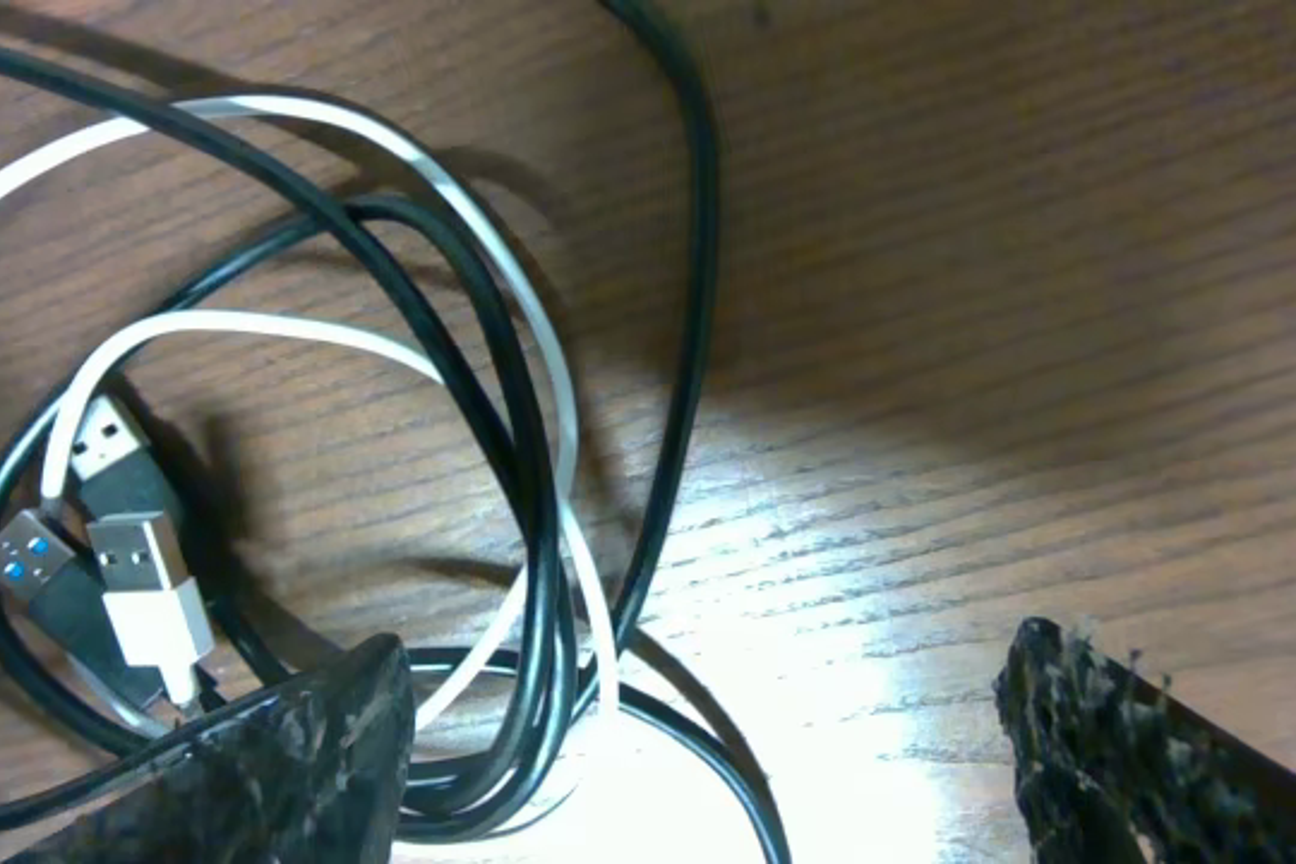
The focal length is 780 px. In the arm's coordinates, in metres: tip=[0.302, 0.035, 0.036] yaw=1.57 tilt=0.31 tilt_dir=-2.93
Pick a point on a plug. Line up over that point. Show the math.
Plug: at (154, 603)
Where the gripper would land: (712, 587)
Error right in the image ≈ -0.096 m
Error up in the image ≈ 0.000 m
Image right, in the arm's axes = (cos(yaw), sin(yaw)) = (cos(1.57), sin(1.57)) = (0.001, 1.000)
Image up, in the arm's axes = (-sin(yaw), cos(yaw)) = (-1.000, 0.001)
Move = error right × image right + error up × image up = -0.096 × (0.001, 1.000) + 0.000 × (-1.000, 0.001) = (0.000, -0.096) m
Target = tip + move = (0.302, 0.035) + (0.000, -0.096) = (0.302, -0.061) m
Distance to move = √(0.000² + (-0.096)²) = 0.096 m
Already lined up (within 0.02 m)? 0.096 ≥ 0.02, so no
